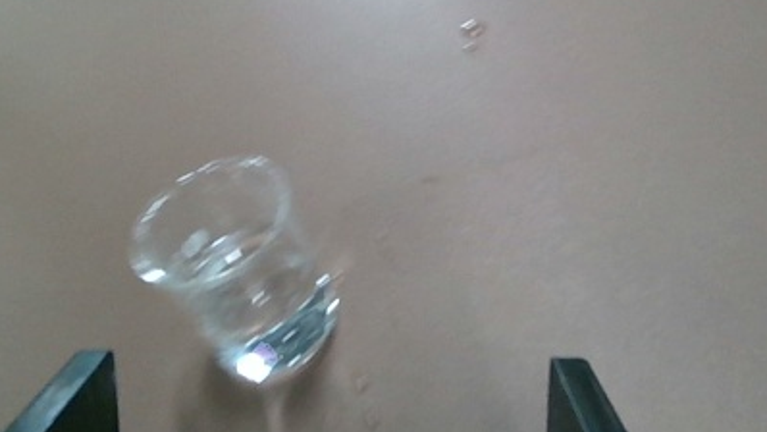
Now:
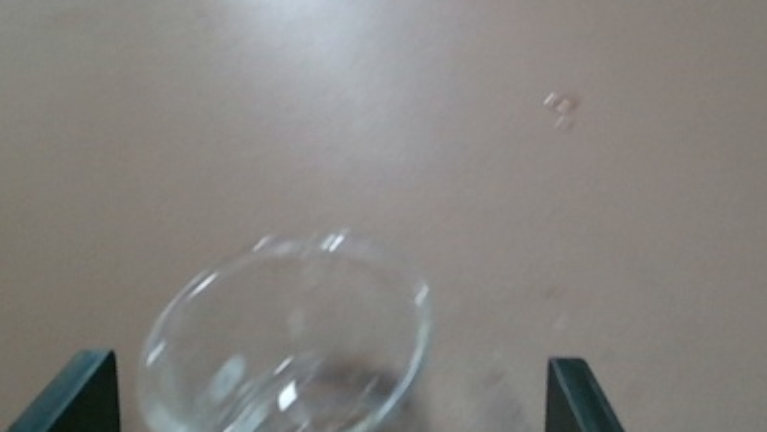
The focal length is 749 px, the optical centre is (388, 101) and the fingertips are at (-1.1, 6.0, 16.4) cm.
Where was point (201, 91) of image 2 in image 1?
[207, 34]
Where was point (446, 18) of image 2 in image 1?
out of view
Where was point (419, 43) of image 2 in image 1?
out of view
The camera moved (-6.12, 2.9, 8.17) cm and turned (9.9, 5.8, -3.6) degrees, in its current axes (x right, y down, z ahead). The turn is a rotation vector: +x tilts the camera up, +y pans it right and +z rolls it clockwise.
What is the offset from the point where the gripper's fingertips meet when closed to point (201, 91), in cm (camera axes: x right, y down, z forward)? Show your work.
Match in image 1: (207, 34)
Lens distortion: small
Without the rotation = (207, 34) rotated by (-9.9, -5.8, 3.6) degrees = (125, 150)
Disparity in x = 125 − 201 = -76 px
Pixels from centre = 125 − 388 = -263 px
Depth = (focal length × move right − pixels from centre × move ahead) / disparity = (749 × (-6.12) − (-263) × 8.17) / (-76) = (-4583.88 − (-2148.71)) / (-76) = -2435.17 / (-76) = 32.0 cm
Right of the camera = (x − centre x) × depth / focal length = (201 − 388) × 32.0 / 749 = -8.0 cm
Down from the camera = (y − centre y) × depth / focal length = (91 − 101) × 32.0 / 749 = -0.4 cm
From the fingertips = (right, down, depth) − fingertips = (-8.0, -0.4, 32.0) − (-1.1, 6.0, 16.4) = (-6.9, -6.4, 15.6) cm
If I closed now, would that point be between the fingertips? no
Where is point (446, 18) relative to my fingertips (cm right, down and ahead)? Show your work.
Match in image 1: out of view, so can't triangulate
Depth by eye ≈ 35.1 cm
Right of the camera = (x − centre x) × depth / focal length = (446 − 388) × 35.1 / 749 = 2.7 cm
Down from the camera = (y − centre y) × depth / focal length = (18 − 101) × 35.1 / 749 = -3.9 cm
From the fingertips = (right, down, depth) − fingertips = (2.7, -3.9, 35.1) − (-1.1, 6.0, 16.4) = (3.8, -9.9, 18.7) cm
If I closed now, would that point be between the fingertips? no
